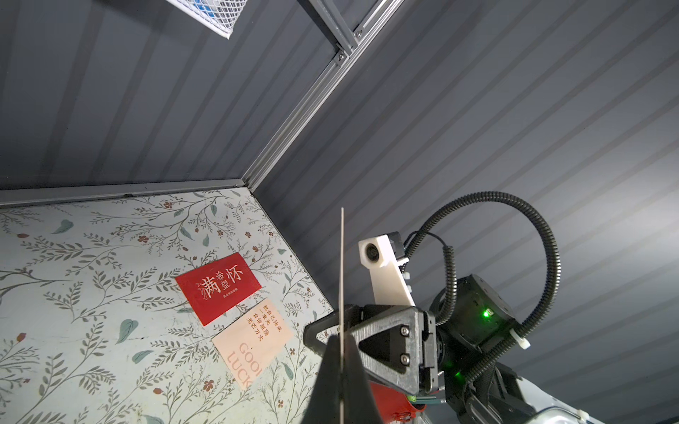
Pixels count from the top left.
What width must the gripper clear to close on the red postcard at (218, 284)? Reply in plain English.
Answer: 92 mm
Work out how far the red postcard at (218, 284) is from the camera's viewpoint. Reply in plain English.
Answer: Depth: 456 mm.
